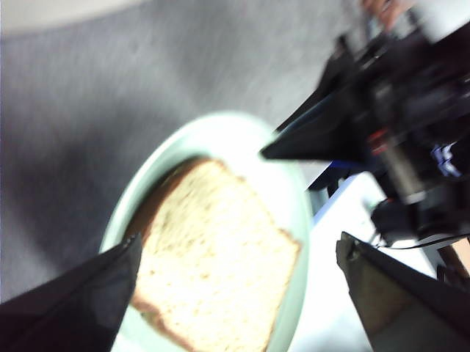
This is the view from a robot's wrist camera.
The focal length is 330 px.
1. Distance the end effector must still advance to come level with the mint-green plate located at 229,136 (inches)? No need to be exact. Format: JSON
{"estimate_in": 4}
